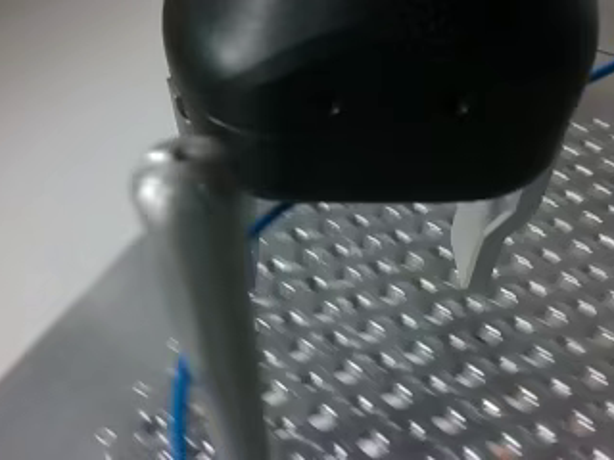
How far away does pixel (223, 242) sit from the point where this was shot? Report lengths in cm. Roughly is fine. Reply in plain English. By my estimate, pixel (223, 242) is 7 cm from the camera.
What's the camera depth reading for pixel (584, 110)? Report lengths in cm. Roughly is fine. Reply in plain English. Seen from the camera, pixel (584, 110) lies at a depth of 31 cm.
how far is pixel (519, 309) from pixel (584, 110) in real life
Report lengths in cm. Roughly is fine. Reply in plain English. A straight line from pixel (584, 110) to pixel (519, 309) would be 14 cm long.
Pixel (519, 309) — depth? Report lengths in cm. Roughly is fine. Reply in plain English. In camera coordinates, pixel (519, 309) has a depth of 23 cm.
